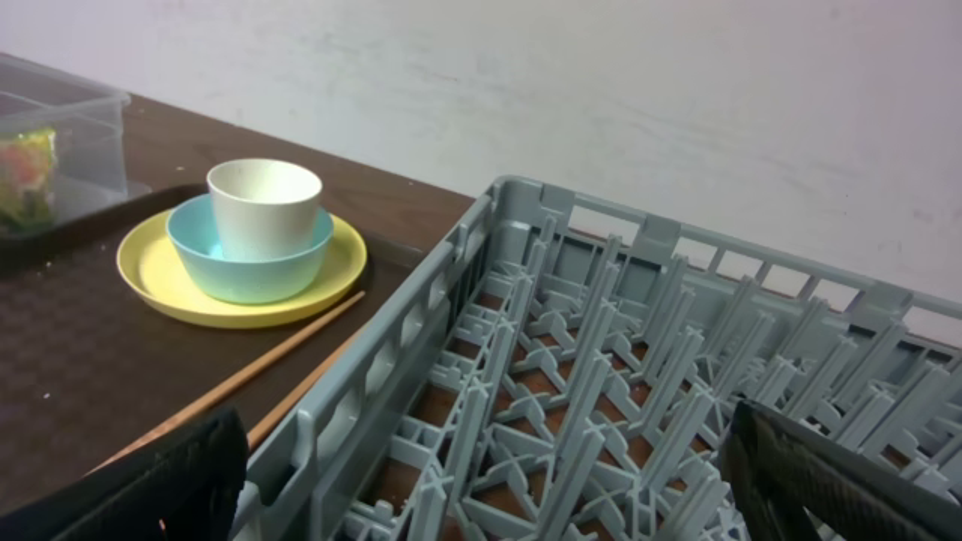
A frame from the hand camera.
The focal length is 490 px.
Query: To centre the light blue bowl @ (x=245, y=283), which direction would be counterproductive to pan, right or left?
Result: Right.
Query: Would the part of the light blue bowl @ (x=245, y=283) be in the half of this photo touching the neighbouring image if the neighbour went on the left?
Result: Yes.
